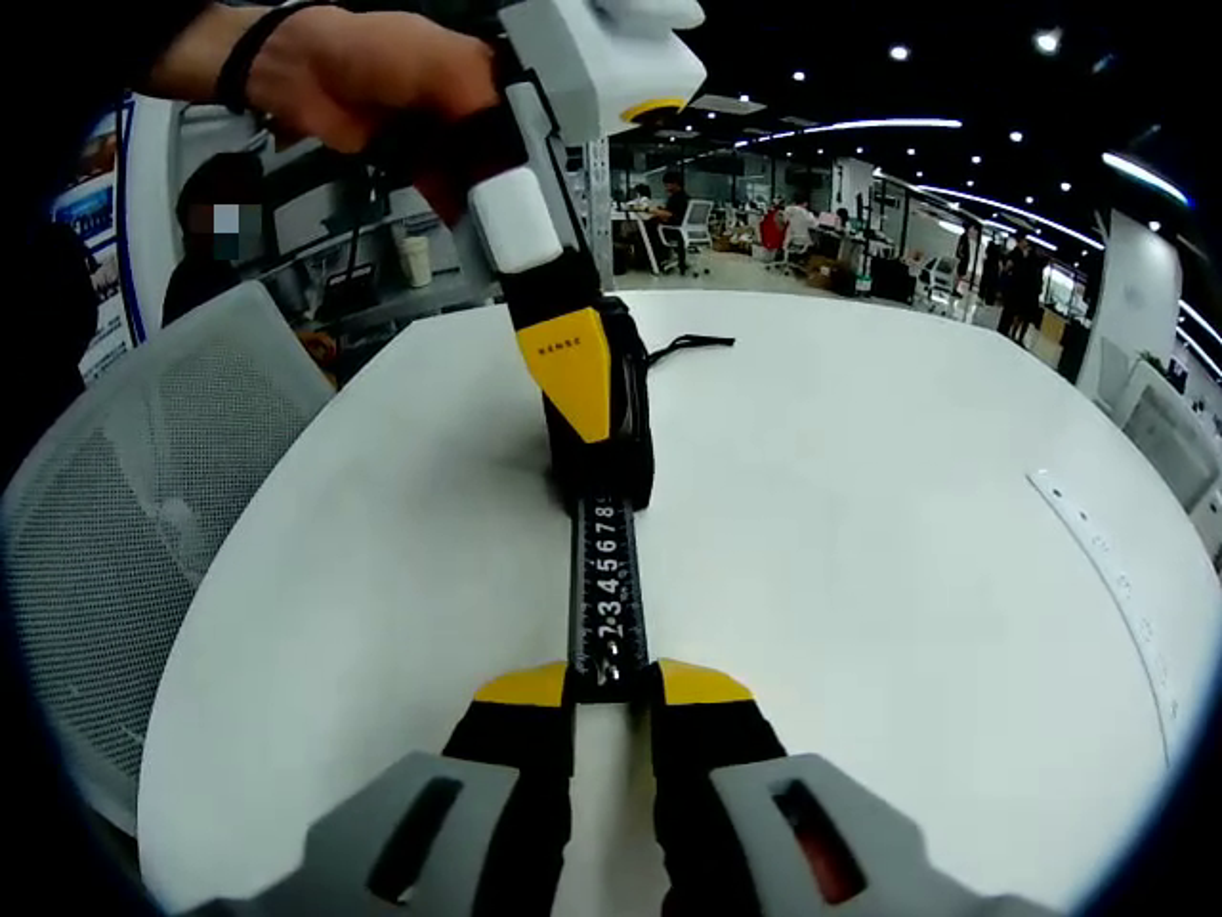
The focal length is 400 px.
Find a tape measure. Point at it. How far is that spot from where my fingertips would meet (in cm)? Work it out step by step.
Where the fingertips would meet: pixel (628, 655), depth ≈ 12.5 cm
Tape measure: pixel (608, 650), depth ≈ 11.6 cm
Ahead = object depth − fingertip depth = 11.6 − 12.5 = -0.9 cm
Right of the fingertips ≈ -0.7 cm
Down from the fingertips ≈ -0.6 cm
Total distance = √(ahead² + right² + down²) = √((-0.9)² + (-0.7)² + (-0.6)²) = 1.3 cm
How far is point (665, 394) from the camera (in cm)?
28.3
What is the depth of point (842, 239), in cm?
353.0
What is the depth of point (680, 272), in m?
3.960
